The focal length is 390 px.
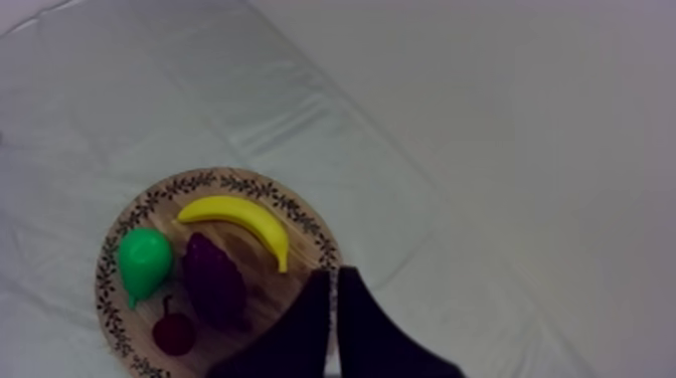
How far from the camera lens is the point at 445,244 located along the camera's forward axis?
552 millimetres

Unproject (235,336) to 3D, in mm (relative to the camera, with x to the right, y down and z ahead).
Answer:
(-128, 166, 410)

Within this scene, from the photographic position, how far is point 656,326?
1.371ft

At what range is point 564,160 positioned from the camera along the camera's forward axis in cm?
46.3

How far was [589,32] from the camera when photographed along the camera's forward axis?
0.370 metres

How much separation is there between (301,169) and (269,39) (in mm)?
262

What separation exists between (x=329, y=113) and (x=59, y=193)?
1.360 feet

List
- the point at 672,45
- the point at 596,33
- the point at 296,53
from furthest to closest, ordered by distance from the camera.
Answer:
the point at 296,53 > the point at 596,33 > the point at 672,45

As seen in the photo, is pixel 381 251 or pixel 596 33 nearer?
pixel 596 33

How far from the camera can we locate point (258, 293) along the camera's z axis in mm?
442

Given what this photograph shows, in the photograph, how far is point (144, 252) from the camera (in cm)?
37.1

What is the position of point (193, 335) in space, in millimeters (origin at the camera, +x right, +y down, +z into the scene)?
(-165, 154, 373)

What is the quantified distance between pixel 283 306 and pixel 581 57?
468mm

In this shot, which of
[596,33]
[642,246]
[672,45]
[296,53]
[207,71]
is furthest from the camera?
[296,53]

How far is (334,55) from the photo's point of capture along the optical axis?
0.628 meters

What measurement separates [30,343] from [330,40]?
2.044ft

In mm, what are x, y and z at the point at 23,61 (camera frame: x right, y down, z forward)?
(-555, -220, 472)

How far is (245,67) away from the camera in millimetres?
592

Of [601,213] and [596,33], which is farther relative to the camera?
[601,213]

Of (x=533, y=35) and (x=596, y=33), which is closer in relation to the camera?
(x=596, y=33)

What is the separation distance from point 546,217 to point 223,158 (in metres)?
0.461

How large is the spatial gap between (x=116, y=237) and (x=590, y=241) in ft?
2.054

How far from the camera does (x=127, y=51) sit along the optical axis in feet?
1.774
